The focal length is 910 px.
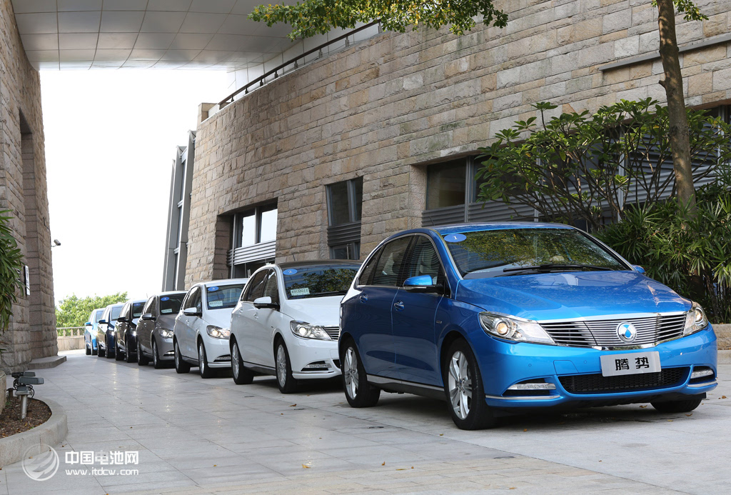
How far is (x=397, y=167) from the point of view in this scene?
20.1 m

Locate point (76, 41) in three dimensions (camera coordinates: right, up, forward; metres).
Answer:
(-7.78, 5.53, 24.45)

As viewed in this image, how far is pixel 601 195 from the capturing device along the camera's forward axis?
1466 centimetres

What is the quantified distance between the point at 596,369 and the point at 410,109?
14034mm

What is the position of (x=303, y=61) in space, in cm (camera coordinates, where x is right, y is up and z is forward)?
(-175, 519, 2544)

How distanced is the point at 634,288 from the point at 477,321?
4.25 ft

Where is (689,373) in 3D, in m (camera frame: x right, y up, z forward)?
(2.38, -0.93, 6.68)

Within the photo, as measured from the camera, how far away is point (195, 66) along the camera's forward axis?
28406 millimetres

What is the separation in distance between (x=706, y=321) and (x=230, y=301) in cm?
1006

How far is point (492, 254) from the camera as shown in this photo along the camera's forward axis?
761 centimetres

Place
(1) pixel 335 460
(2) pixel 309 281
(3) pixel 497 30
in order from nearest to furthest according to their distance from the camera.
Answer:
(1) pixel 335 460
(2) pixel 309 281
(3) pixel 497 30

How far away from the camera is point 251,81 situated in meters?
29.4

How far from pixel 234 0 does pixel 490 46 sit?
7622mm

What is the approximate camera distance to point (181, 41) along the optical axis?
82.7ft

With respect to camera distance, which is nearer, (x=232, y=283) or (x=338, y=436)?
(x=338, y=436)

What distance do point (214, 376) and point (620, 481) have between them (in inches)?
442

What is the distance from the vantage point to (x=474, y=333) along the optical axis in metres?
6.65

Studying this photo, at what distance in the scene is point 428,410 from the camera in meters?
8.56

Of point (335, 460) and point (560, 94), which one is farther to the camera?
point (560, 94)

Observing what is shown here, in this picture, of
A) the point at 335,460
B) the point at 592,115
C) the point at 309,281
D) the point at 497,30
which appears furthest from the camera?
the point at 497,30

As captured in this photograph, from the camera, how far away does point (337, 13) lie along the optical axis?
13.3m

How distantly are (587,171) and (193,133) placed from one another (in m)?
23.8

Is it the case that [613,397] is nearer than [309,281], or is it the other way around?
[613,397]
